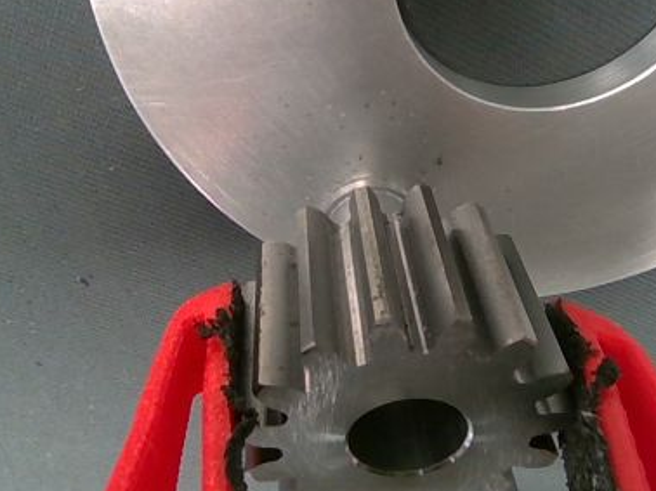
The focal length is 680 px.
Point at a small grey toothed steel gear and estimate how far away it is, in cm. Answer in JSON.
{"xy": [408, 370], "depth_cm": 7.5}
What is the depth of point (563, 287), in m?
0.12
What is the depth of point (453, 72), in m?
0.11
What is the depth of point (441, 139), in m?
0.11
